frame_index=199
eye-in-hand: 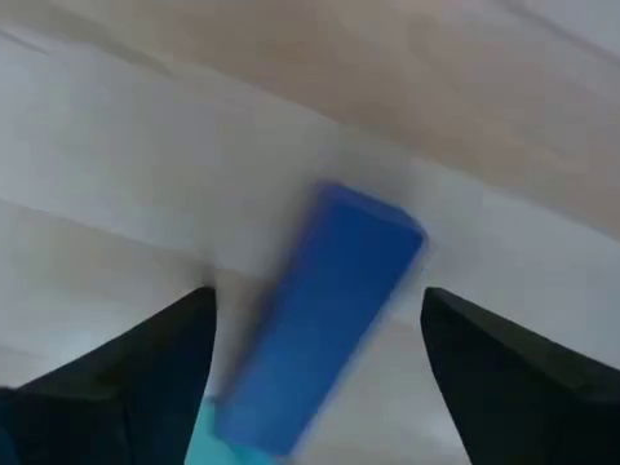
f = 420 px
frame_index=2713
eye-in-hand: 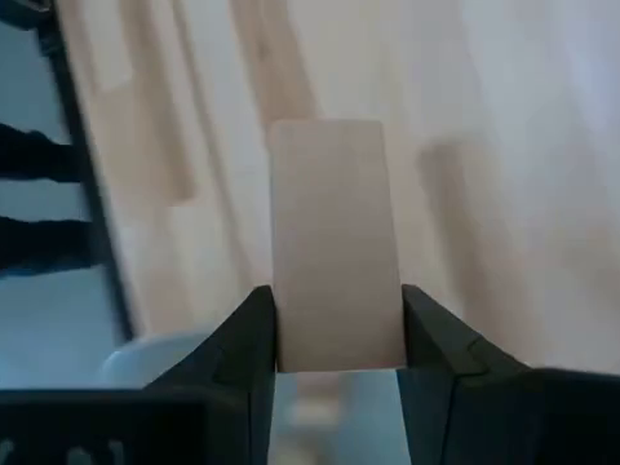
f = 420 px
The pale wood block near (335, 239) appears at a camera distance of 10.2cm.
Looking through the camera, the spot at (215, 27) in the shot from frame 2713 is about 28.6cm away.
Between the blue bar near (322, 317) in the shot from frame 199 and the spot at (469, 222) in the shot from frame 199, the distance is 4.5cm.
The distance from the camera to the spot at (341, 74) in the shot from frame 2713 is 26.5cm.
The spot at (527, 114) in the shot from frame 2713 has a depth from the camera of 24.0cm.
